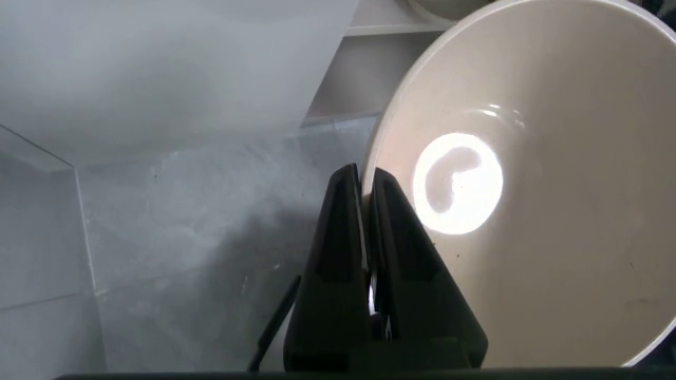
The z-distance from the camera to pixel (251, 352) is 0.711 meters.
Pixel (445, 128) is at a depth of 0.163 meters.
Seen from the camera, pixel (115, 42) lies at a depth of 0.309 meters.
